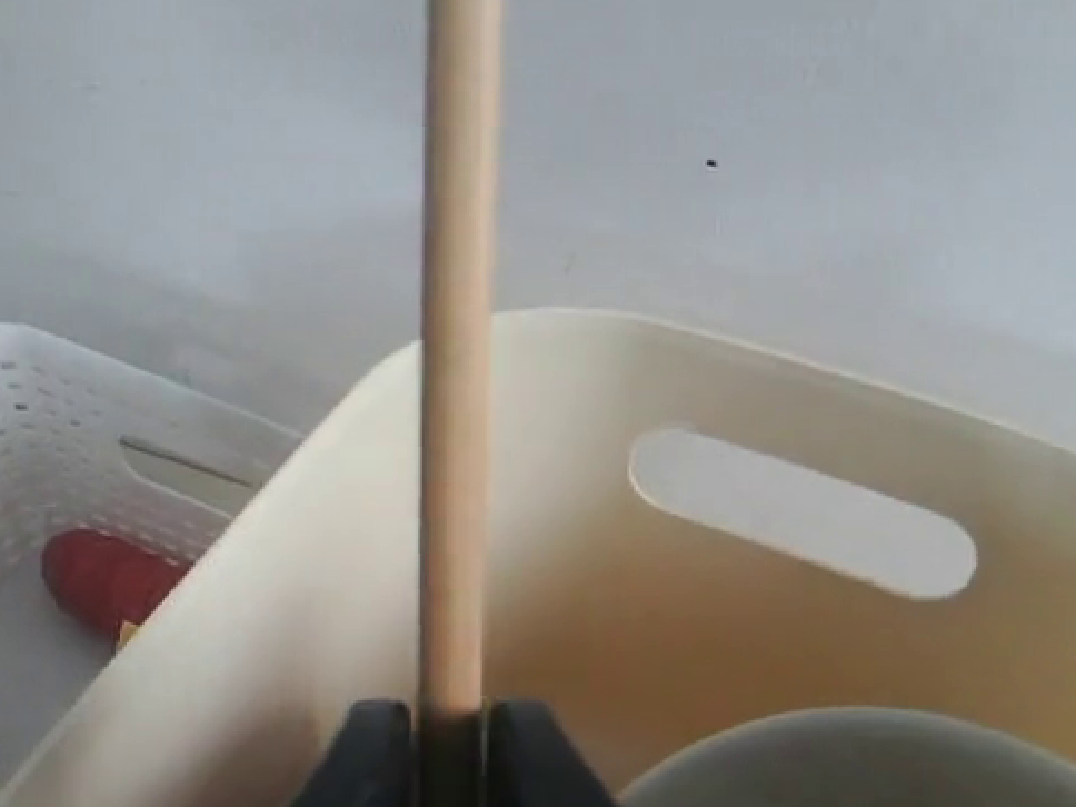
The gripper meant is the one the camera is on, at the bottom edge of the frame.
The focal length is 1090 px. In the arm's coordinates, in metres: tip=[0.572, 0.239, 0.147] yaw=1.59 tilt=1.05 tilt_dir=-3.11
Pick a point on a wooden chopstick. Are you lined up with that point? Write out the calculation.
Wooden chopstick: at (461, 321)
Spot straight below the gripper: (456, 781)
Error right in the image ≈ 0.000 m
Error up in the image ≈ 0.020 m
Image right, in the arm's axes = (cos(yaw), sin(yaw)) = (cos(1.59), sin(1.59)) = (-0.019, 1.000)
Image up, in the arm's axes = (-sin(yaw), cos(yaw)) = (-1.000, -0.019)
Move = error right × image right + error up × image up = 0.000 × (-0.019, 1.000) + 0.020 × (-1.000, -0.019) = (-0.020, 0.000) m
New position = tip + move = (0.572, 0.239) + (-0.020, 0.000) = (0.552, 0.239) m
Length of the move = √((-0.020)² + 0.000²) = 0.02000 m
Lined up (within 0.02 m)? 0.02000 ≥ 0.02, so no
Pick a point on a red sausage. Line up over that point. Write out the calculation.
Red sausage: at (112, 581)
Spot straight below the gripper: (456, 781)
Error right in the image ≈ -0.102 m
Error up in the image ≈ 0.139 m
Image right, in the arm's axes = (cos(yaw), sin(yaw)) = (cos(1.59), sin(1.59)) = (-0.019, 1.000)
Image up, in the arm's axes = (-sin(yaw), cos(yaw)) = (-1.000, -0.019)
Move = error right × image right + error up × image up = -0.102 × (-0.019, 1.000) + 0.139 × (-1.000, -0.019) = (-0.137, -0.105) m
New position = tip + move = (0.572, 0.239) + (-0.137, -0.105) = (0.435, 0.134) m
Length of the move = √((-0.137)² + (-0.105)²) = 0.173 m
Lined up already (within 0.02 m)? 0.173 ≥ 0.02, so no
